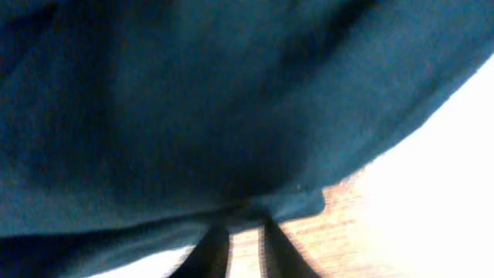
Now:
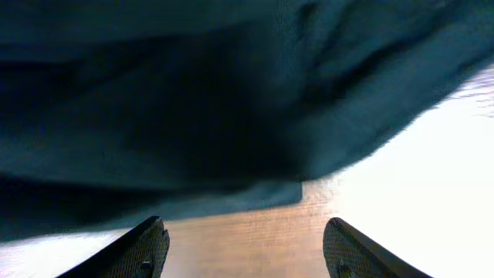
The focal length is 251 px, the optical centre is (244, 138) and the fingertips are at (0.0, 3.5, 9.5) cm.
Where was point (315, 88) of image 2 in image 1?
[297, 39]
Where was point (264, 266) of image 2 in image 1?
out of view
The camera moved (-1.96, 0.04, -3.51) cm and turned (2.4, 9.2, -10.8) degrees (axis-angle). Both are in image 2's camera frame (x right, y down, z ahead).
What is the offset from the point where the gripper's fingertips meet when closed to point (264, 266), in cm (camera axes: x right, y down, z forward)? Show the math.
In image 1: out of view, so can't triangulate
Depth ≈ 15.3 cm
Right of the camera = (x - centre x) × depth / focal length = (264 - 244) × 15.3 / 251 = 1.2 cm
Down from the camera = (y - centre y) × depth / focal length = (266 - 138) × 15.3 / 251 = 7.8 cm
Offset = (right, down, depth) - fingertips = (1.2, 7.8, 15.3) - (0.0, 3.5, 9.5) = (1.2, 4.3, 5.8) cm
Between the fingers? no
